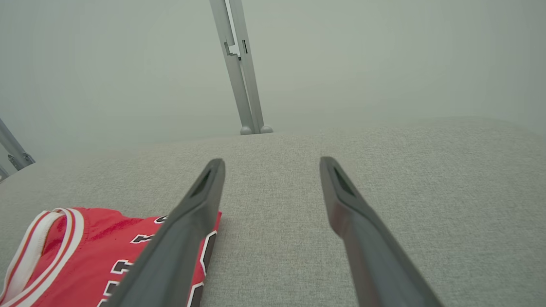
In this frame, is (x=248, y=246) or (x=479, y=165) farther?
(x=479, y=165)

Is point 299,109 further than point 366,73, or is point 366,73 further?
point 299,109

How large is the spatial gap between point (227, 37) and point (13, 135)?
3.284ft

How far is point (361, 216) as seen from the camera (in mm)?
79

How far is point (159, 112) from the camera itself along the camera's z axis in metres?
0.78

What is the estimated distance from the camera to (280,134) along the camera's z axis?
449mm

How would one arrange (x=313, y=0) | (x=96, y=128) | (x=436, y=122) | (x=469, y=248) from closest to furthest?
(x=469, y=248) < (x=436, y=122) < (x=313, y=0) < (x=96, y=128)

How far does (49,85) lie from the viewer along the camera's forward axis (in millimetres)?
763

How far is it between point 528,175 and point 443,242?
0.16 meters

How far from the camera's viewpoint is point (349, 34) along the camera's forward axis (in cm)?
59.5

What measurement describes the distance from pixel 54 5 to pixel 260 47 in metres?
0.61

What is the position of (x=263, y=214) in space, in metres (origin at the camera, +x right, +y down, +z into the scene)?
(-0.011, 0.071, 0.282)

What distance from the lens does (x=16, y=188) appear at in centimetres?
43.9

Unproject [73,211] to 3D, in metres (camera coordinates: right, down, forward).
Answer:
(-0.237, 0.070, 0.275)

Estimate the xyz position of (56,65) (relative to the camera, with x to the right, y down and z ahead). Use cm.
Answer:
(-70.0, -28.5, 72.2)

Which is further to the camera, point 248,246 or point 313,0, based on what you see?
point 313,0

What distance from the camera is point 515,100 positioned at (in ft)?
2.10

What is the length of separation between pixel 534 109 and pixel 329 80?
558 mm

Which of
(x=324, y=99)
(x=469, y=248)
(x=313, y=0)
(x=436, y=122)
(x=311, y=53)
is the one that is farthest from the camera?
(x=324, y=99)

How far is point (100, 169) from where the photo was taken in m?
0.43

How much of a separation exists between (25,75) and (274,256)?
1053 mm

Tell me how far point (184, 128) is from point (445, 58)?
777mm

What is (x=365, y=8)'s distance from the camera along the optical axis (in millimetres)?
561
